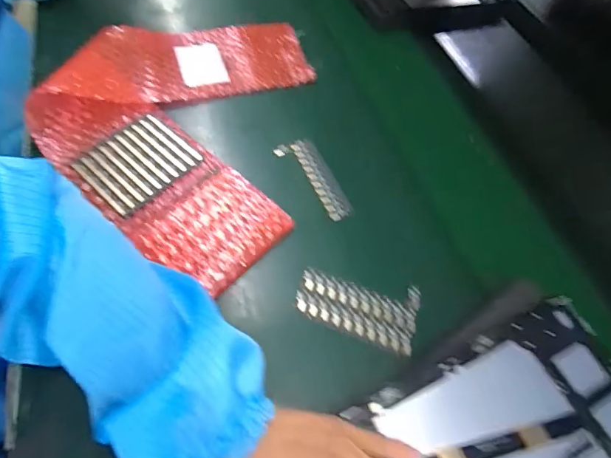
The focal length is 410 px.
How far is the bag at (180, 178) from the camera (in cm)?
44.2
